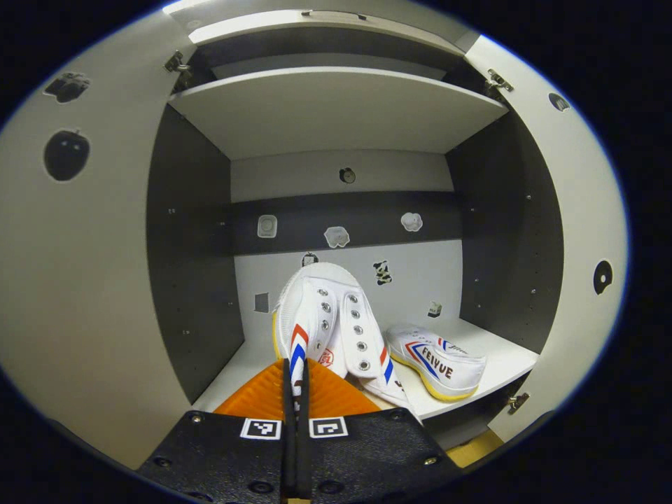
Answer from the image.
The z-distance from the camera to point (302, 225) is 37.6 cm.
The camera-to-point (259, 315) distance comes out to 37.7 cm.
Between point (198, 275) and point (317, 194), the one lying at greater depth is point (317, 194).
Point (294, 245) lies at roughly 37.7 cm from the camera.
